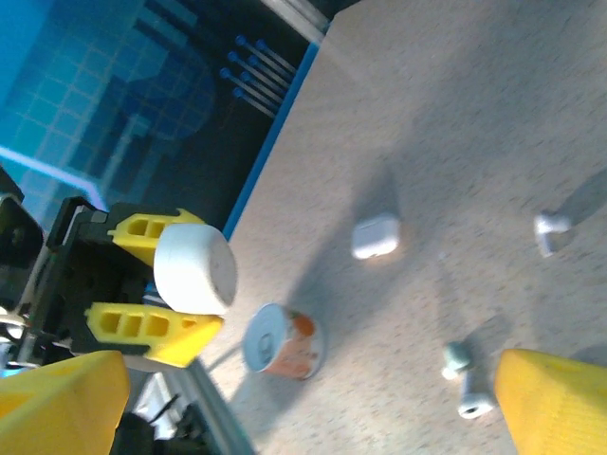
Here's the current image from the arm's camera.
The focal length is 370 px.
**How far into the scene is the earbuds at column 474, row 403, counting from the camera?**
Approximately 25.9cm.

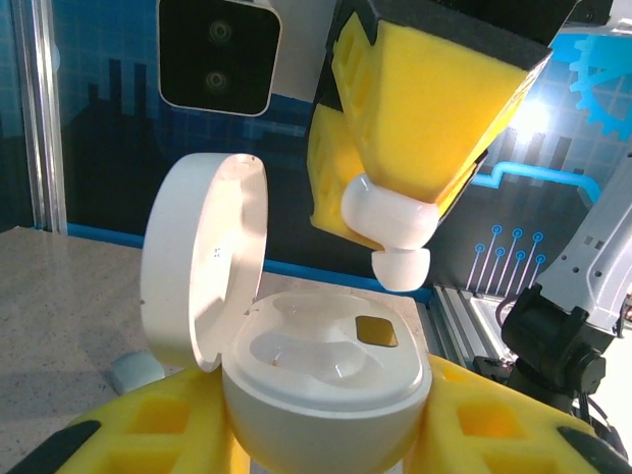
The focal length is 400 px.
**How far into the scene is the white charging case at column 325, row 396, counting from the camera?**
Approximately 6.8cm.

